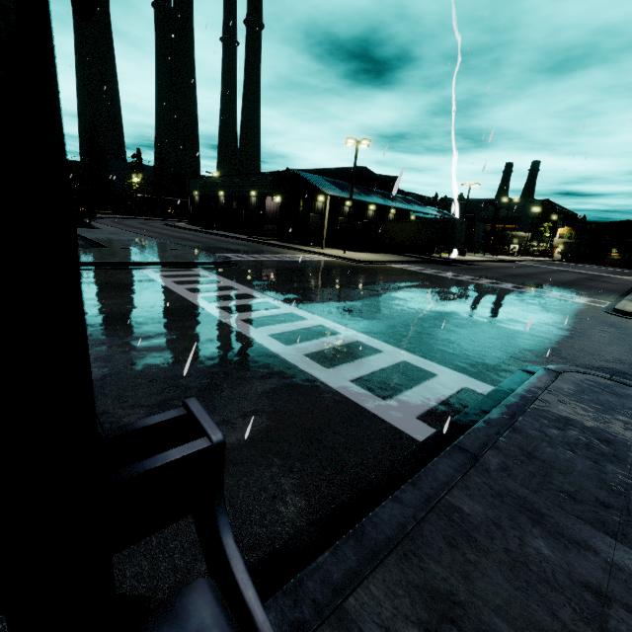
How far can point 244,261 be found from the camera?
20.6 metres

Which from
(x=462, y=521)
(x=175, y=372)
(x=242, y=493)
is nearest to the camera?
(x=462, y=521)

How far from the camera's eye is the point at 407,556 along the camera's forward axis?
8.50 ft

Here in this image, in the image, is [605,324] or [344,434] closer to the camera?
[344,434]

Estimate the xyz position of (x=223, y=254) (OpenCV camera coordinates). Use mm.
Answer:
(-6743, -4507, 23078)

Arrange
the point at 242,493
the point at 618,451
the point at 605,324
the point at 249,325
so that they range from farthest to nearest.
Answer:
the point at 605,324, the point at 249,325, the point at 618,451, the point at 242,493

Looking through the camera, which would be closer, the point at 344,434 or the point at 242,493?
the point at 242,493

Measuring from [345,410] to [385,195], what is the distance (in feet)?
143

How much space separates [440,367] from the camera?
277 inches

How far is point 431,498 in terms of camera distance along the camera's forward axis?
10.4 ft

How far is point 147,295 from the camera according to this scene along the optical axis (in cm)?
1038

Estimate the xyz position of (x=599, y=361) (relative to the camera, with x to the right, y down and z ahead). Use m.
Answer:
(7.59, 1.23, 8.45)

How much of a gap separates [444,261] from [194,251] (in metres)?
26.5

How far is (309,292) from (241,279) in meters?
3.44

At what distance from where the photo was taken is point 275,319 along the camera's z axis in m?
9.26

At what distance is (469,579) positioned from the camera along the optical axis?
247 cm

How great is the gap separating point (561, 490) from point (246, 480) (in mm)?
3469

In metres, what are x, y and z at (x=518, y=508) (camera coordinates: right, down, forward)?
(2.04, 1.93, 3.18)

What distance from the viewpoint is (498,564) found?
260 cm

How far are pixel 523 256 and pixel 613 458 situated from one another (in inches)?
3033

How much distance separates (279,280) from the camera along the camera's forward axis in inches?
597

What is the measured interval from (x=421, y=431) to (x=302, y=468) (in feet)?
6.46

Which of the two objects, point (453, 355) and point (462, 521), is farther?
point (453, 355)
